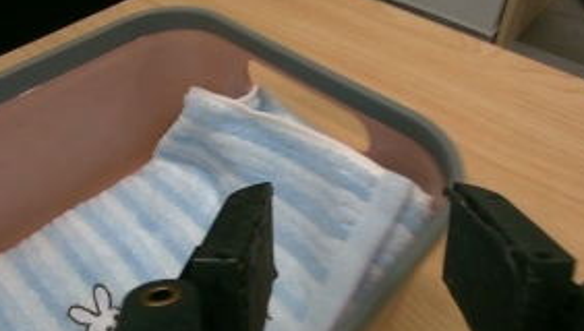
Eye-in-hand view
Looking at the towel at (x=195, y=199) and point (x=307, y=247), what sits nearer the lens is point (x=307, y=247).
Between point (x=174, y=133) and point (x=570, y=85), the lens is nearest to point (x=174, y=133).
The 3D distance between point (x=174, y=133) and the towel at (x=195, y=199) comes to 3.7 cm.
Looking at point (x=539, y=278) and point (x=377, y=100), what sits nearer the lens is point (x=539, y=278).
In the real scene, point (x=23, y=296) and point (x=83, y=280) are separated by 2.6 cm, point to point.
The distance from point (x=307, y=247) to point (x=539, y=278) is 12.8 cm.
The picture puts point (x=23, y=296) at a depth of 20.6 cm.
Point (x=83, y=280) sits 21.0 cm from the camera.
